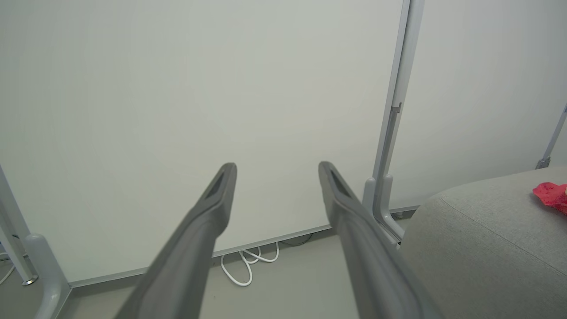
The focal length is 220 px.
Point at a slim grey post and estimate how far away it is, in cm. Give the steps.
Position in the image: (378, 183)
Edges: (382, 224), (400, 18)
Size in the image = √((400 − 382)² + (224 − 18)²) = 207 px
Physical size ≈ 69.6 cm
Depth = focal length × physical size ÷ size in the image = 220 × 69.6 ÷ 207 = 74.0 cm
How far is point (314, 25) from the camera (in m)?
0.529
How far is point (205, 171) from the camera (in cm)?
56.5
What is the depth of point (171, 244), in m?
0.066
